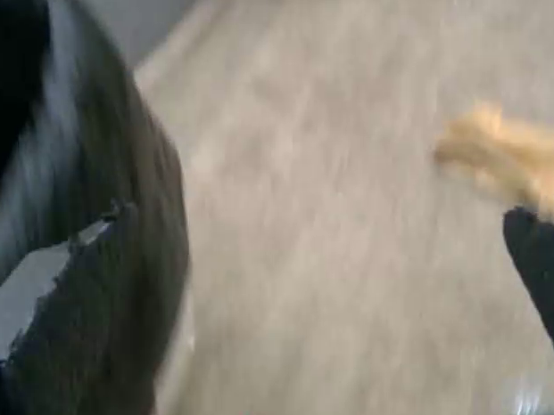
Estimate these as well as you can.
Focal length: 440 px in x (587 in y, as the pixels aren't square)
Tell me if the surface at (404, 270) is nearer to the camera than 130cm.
Yes.
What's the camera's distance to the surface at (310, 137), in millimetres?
Looks like 699mm.
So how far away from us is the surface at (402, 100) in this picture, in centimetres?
Roughly 70cm.
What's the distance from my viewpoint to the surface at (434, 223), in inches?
The surface at (434, 223) sits about 22in away.
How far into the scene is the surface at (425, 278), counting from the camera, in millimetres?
Maybe 513mm.
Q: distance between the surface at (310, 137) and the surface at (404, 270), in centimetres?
My estimate is 25cm.
